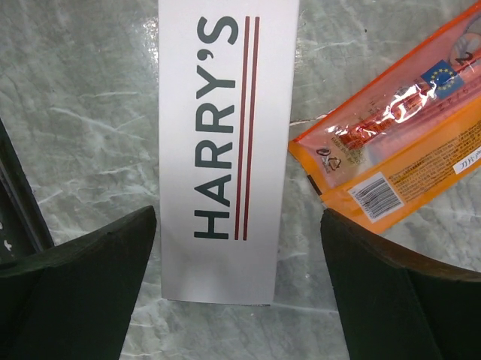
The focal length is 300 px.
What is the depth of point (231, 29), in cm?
11.8
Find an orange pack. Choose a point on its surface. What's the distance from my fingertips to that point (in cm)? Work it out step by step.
Where the fingertips would meet: pixel (235, 215), depth ≈ 14.9 cm
Orange pack: pixel (403, 140), depth ≈ 14.2 cm
Forward = object depth - fingertip depth = 14.2 - 14.9 = -0.7 cm
Right of the fingertips ≈ 8.1 cm
Down from the fingertips ≈ -3.7 cm
Total distance = √(forward² + right² + down²) = √((-0.7)² + 8.1² + (-3.7)²) = 8.9 cm
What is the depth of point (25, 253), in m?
0.183
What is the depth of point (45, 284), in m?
0.070
